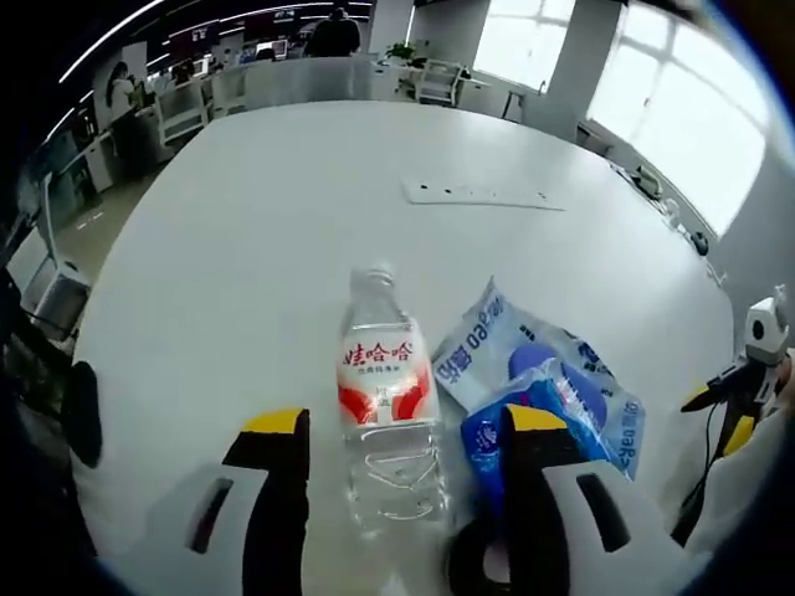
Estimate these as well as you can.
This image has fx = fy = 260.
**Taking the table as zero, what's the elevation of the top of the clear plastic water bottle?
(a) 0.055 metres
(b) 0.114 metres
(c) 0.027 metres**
(a)

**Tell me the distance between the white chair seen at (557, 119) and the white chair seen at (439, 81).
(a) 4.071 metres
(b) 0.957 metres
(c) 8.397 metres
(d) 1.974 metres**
(d)

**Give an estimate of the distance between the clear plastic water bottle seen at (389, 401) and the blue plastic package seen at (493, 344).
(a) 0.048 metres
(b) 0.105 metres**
(b)

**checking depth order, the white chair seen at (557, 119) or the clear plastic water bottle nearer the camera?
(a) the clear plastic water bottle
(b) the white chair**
(a)

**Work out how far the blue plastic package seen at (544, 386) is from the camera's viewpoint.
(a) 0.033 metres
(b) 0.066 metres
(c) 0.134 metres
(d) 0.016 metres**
(c)

